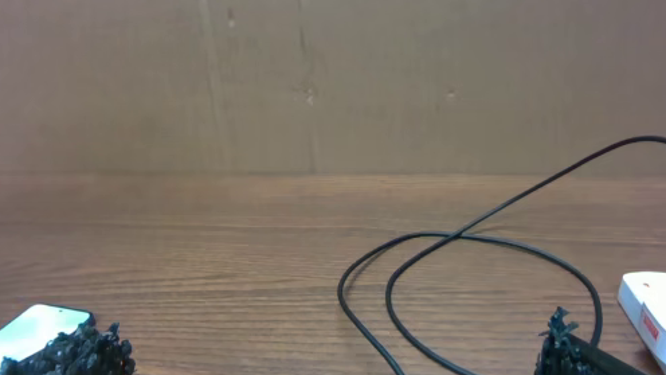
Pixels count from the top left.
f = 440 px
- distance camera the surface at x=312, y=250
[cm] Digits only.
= 47.2
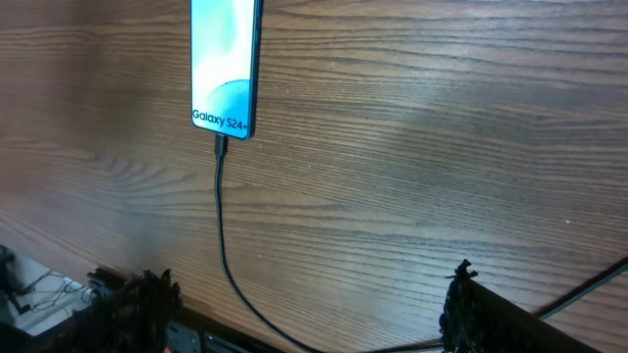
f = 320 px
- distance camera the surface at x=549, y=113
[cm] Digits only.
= 20.3
